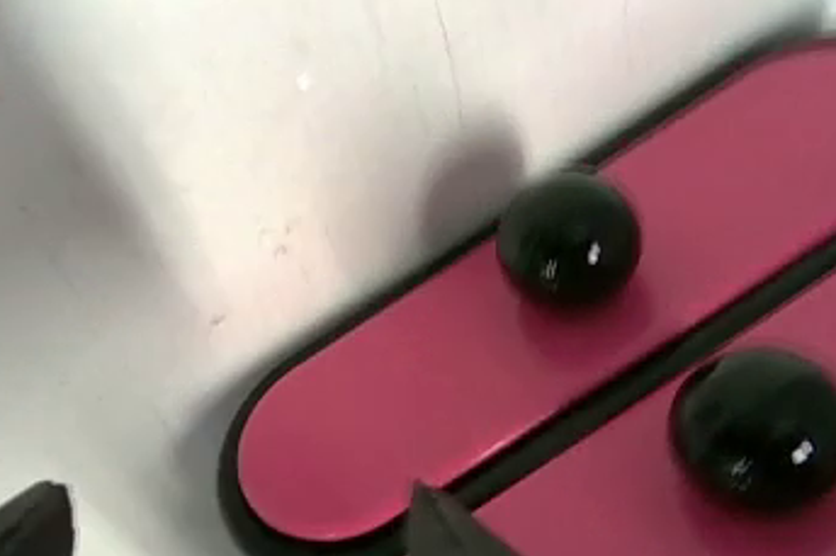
- sideways move needed to align with the round black knob @ (x=759, y=418)?
- 88 mm right.
- Looking down the gripper's axis, how far ahead of the tips is the round black knob @ (x=759, y=418)?
- Roughly 17 mm.
